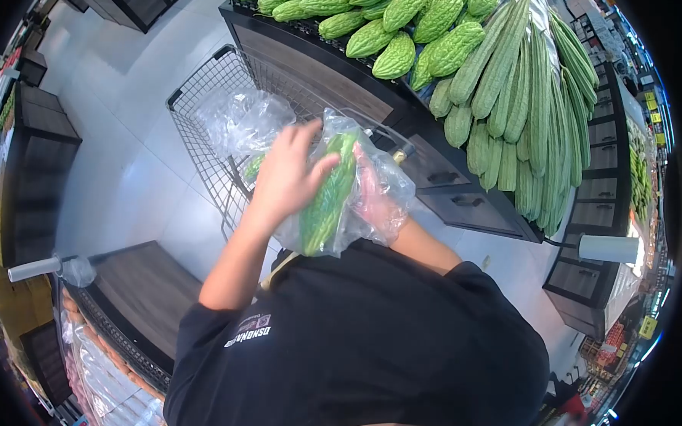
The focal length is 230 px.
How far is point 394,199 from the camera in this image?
362mm

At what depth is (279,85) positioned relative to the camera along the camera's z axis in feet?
2.401

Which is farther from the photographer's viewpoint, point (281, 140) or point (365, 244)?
point (365, 244)

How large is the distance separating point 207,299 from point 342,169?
29.6cm

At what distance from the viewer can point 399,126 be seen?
0.776 m

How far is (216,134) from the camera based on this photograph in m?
0.860

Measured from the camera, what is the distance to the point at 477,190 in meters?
0.804

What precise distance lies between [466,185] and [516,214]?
239mm

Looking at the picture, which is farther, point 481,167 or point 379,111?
point 379,111

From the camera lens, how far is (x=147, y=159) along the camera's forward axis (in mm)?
1185

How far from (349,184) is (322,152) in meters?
0.070

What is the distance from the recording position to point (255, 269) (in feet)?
1.020

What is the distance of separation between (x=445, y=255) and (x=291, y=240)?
0.272 metres

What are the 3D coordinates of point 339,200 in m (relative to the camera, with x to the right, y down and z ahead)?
(-0.002, -0.020, 0.360)

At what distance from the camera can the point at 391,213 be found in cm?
37.7

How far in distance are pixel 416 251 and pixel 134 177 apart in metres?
1.910

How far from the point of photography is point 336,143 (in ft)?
1.181

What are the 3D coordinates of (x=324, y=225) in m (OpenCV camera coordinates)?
(-0.025, 0.020, 0.364)

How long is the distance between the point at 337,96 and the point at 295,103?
0.541ft

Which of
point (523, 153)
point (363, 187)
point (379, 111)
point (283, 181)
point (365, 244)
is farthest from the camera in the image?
point (379, 111)

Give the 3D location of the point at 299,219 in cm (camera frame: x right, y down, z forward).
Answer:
(-6.6, 1.0, 36.6)

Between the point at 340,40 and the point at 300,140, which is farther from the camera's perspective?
the point at 340,40

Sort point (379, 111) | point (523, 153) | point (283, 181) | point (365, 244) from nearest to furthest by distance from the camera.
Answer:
point (283, 181)
point (365, 244)
point (523, 153)
point (379, 111)
